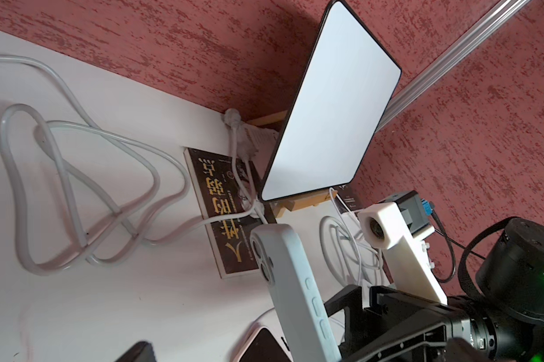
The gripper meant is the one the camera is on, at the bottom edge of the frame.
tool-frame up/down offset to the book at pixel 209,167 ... 11.0 centimeters down
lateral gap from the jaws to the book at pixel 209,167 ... 14.7 centimeters to the left
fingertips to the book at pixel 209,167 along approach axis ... 38.9 centimeters
